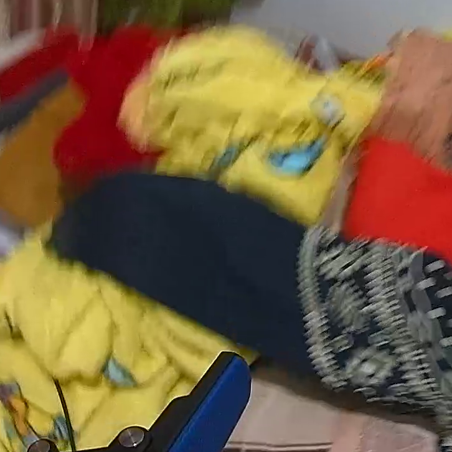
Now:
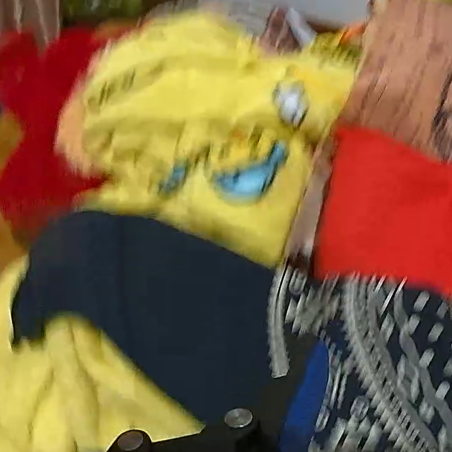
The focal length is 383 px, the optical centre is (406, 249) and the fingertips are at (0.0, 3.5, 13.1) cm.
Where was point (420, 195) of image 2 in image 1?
[433, 196]
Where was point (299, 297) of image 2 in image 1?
[329, 249]
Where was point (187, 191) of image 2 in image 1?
[240, 164]
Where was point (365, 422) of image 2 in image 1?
[382, 352]
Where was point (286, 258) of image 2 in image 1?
[319, 223]
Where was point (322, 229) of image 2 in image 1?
[348, 214]
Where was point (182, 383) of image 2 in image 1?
[222, 312]
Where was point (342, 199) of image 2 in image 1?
[366, 193]
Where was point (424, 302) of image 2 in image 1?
[438, 267]
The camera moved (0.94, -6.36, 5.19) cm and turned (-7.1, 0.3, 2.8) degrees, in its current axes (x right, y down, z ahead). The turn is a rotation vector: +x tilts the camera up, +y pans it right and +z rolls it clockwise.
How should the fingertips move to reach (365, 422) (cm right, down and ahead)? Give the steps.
Same point in image 1: (382, 352)
Lens distortion: too large to triangulate
Estimated depth ≈ 22.8 cm
Right of the camera ≈ -2.7 cm
Down from the camera ≈ 11.2 cm
Offset = (right, down, depth) − fingertips = (-2.7, 11.2, 22.8) − (0.0, 3.5, 13.1) = (-2.7, 7.7, 9.7) cm
Between the fingers? no
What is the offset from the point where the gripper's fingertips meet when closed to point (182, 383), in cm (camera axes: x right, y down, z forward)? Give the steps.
Same point in image 1: (222, 312)
Lens distortion: too large to triangulate
Estimated depth ≈ 19.7 cm
Right of the camera ≈ -13.9 cm
Down from the camera ≈ 8.3 cm
Offset = (right, down, depth) − fingertips = (-13.9, 8.3, 19.7) − (0.0, 3.5, 13.1) = (-13.9, 4.8, 6.6) cm
Between the fingers? no
